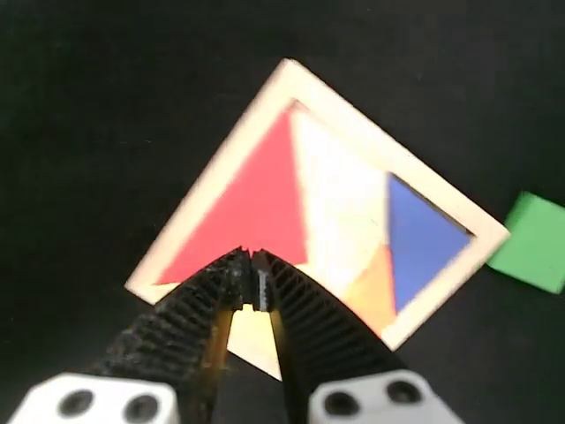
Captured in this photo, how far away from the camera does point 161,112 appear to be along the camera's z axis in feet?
0.55

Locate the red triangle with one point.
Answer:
(252, 213)

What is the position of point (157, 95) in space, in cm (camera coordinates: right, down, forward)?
(-5.0, -4.5, 16.6)

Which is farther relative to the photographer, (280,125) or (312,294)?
(280,125)

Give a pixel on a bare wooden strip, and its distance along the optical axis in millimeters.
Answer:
(424, 176), 169 millimeters

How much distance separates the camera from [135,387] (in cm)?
7.5

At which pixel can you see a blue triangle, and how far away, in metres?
(419, 239), 0.181 metres

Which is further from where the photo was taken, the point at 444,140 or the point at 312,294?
the point at 444,140

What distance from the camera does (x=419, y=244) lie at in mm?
182

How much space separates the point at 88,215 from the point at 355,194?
11.9 cm

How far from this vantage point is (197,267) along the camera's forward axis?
183 mm

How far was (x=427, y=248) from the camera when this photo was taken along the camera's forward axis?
0.18 meters

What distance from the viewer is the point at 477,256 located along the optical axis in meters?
0.18

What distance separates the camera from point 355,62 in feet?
0.54

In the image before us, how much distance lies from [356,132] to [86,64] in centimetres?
11.2

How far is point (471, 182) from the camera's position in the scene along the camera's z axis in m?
0.18

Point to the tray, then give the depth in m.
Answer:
[218,189], 0.173 m

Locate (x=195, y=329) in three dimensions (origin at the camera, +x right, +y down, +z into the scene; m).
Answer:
(-0.019, 0.029, 0.093)

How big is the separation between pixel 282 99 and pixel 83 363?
0.16 m

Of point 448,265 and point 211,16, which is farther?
point 448,265

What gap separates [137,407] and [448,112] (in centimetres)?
15.7
